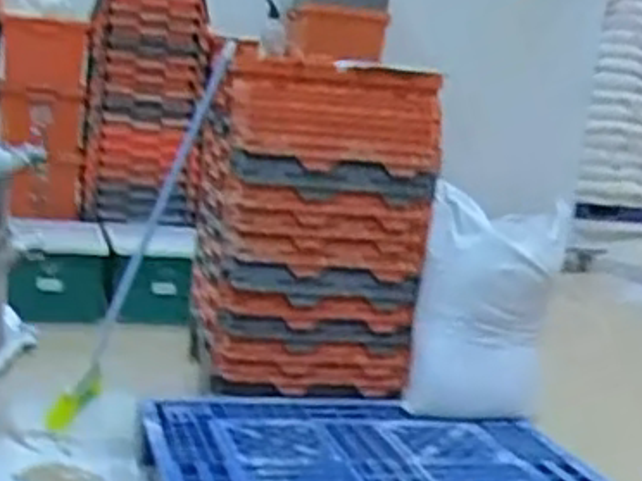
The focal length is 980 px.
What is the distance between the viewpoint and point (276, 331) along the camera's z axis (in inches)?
116.62

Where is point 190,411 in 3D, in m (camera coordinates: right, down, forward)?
(-0.377, 0.494, 2.785)

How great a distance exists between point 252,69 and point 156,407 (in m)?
1.024

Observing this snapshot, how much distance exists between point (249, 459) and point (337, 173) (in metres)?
0.925

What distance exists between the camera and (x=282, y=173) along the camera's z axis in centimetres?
287.7

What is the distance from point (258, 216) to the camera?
2.884 metres

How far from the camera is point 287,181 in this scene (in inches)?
113.72

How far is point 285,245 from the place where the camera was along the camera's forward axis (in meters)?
2.963

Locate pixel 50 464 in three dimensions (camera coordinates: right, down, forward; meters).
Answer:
(-0.784, 0.652, 2.767)

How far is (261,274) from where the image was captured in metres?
2.958

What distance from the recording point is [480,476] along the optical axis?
259.1cm

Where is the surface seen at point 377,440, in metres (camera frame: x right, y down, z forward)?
(0.159, 0.576, 2.799)

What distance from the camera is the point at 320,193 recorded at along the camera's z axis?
9.675 feet

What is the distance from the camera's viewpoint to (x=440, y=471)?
2.595m
